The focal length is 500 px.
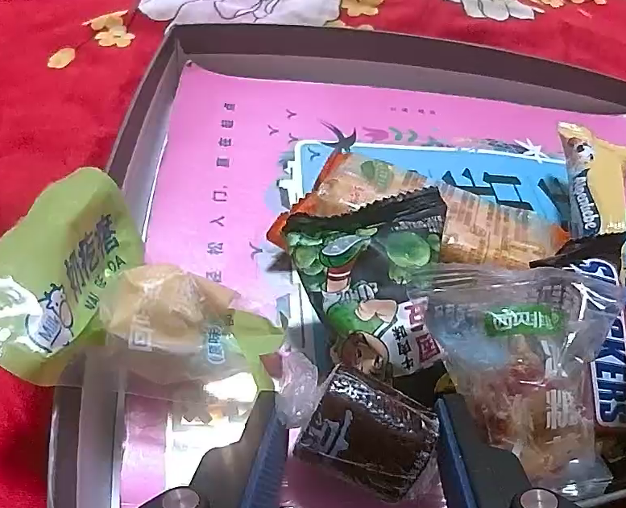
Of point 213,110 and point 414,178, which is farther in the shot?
point 213,110

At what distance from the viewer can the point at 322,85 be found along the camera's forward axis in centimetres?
24.6

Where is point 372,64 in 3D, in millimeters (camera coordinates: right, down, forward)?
(30, -101, 250)

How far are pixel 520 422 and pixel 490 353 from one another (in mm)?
19

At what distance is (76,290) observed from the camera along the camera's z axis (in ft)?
0.383

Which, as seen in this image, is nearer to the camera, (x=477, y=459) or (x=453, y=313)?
(x=477, y=459)

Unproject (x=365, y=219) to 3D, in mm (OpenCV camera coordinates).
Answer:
(15, -10, 144)

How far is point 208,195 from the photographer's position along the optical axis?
0.190 meters

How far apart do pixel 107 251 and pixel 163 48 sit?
0.116 meters

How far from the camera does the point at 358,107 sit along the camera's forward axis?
239mm

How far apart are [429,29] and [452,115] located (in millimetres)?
95

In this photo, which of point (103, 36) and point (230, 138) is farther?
point (103, 36)

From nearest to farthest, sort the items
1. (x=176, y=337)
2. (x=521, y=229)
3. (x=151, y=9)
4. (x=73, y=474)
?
1. (x=73, y=474)
2. (x=176, y=337)
3. (x=521, y=229)
4. (x=151, y=9)

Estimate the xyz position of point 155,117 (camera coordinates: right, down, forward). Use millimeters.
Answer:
(-68, -58, 201)

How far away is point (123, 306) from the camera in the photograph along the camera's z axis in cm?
12.1

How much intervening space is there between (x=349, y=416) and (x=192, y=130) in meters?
0.151

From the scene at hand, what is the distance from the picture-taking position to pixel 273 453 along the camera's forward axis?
0.099 meters

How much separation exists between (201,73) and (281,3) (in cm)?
10.5

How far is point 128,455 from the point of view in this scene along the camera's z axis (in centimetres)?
12.5

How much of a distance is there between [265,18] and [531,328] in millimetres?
263

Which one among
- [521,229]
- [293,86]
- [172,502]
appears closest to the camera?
[172,502]

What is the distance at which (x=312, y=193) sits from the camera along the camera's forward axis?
0.170 metres

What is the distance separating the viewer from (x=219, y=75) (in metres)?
0.237
